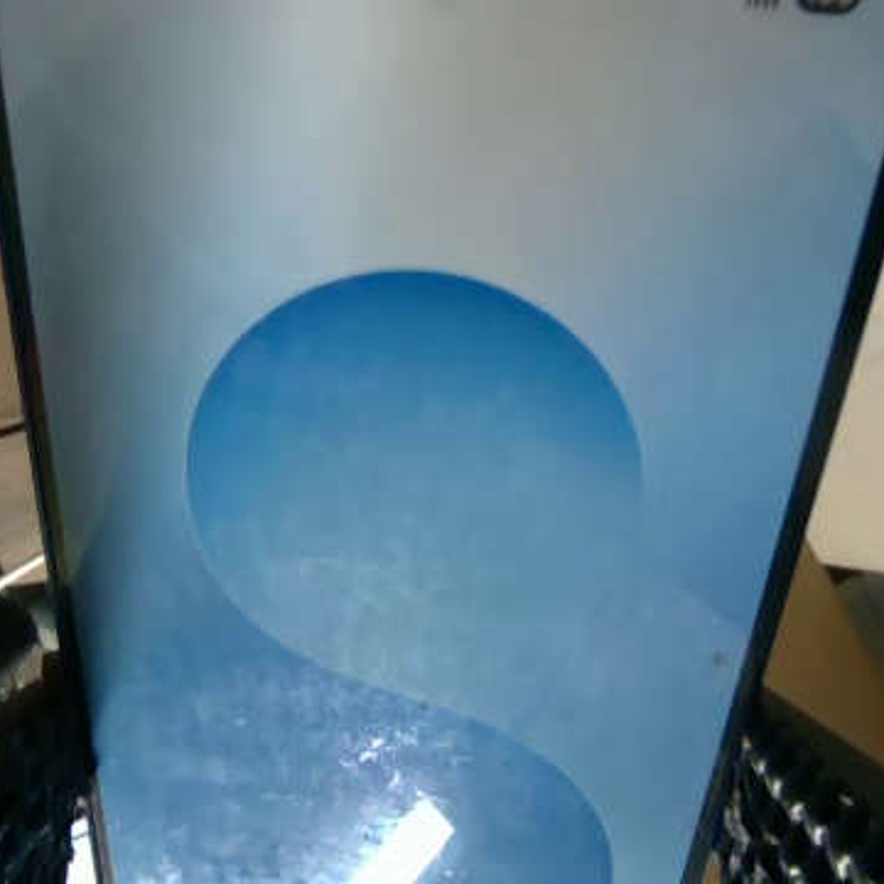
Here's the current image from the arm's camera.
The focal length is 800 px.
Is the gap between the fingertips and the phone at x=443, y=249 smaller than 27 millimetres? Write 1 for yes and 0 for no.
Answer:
0
